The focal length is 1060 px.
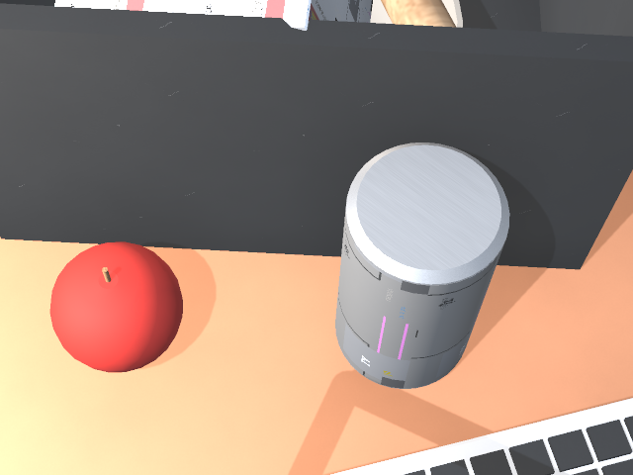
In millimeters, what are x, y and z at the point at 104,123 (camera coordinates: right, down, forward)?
(-90, -49, 454)

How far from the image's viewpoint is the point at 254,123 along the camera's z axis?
1.473 ft

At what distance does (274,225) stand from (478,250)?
0.453 feet

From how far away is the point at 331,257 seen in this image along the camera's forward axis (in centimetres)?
55.1

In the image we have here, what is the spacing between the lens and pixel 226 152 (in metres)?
0.470

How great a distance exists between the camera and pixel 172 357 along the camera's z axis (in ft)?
1.713

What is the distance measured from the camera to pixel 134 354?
484 mm

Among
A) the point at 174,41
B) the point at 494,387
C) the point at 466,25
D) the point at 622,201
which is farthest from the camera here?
the point at 466,25

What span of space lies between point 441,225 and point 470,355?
0.126 metres

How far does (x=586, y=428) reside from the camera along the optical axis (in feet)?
1.623

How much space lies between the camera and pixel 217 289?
54.0cm

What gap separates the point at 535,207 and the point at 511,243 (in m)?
0.037

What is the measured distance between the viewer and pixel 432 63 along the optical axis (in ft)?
1.340

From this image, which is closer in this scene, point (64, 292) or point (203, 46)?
point (203, 46)

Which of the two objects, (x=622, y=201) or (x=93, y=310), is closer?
(x=93, y=310)

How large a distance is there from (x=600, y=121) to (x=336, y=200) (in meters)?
0.129

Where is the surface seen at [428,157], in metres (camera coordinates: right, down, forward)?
(0.046, -0.033, 0.436)
